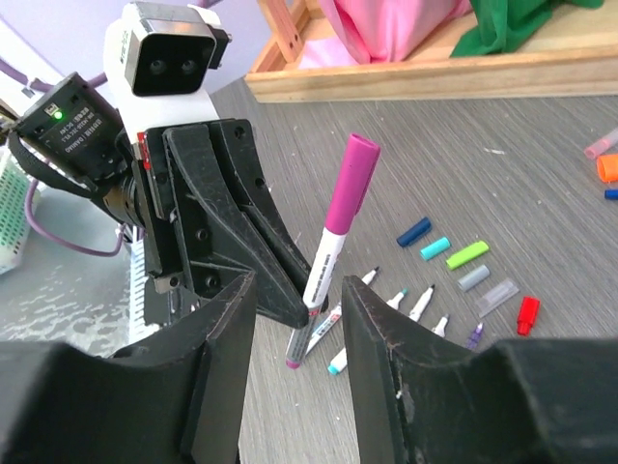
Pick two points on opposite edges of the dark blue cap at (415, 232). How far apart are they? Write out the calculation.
Real size ~ 4.1 cm
Edges: (400, 245), (430, 221)
Size in pixels = sqrt((430 - 400)**2 + (245 - 221)**2) = 38 px
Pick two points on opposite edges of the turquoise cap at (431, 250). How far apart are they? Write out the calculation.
Real size ~ 3.2 cm
Edges: (421, 256), (448, 241)
Size in pixels = sqrt((448 - 421)**2 + (256 - 241)**2) = 31 px
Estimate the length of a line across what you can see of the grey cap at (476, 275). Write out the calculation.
Real size ~ 3.3 cm
Edges: (459, 287), (488, 268)
Size in pixels = sqrt((488 - 459)**2 + (287 - 268)**2) = 35 px
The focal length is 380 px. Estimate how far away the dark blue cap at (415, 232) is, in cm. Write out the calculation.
Depth = focal length * real size / size in pixels = 380 * 4.1 / 38 = 41.0 cm
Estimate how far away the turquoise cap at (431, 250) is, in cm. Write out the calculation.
Depth = focal length * real size / size in pixels = 380 * 3.2 / 31 = 39.2 cm
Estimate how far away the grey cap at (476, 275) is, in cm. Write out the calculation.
Depth = focal length * real size / size in pixels = 380 * 3.3 / 35 = 35.8 cm
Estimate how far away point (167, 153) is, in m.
0.203
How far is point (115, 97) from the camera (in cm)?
21.0
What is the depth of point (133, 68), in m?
0.191
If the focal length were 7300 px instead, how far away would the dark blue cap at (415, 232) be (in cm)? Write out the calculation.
Depth = focal length * real size / size in pixels = 7300 * 4.1 / 38 = 787.6 cm
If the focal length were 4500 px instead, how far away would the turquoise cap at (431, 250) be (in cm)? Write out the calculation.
Depth = focal length * real size / size in pixels = 4500 * 3.2 / 31 = 464.5 cm
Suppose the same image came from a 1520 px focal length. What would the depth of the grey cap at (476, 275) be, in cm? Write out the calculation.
Depth = focal length * real size / size in pixels = 1520 * 3.3 / 35 = 143.3 cm
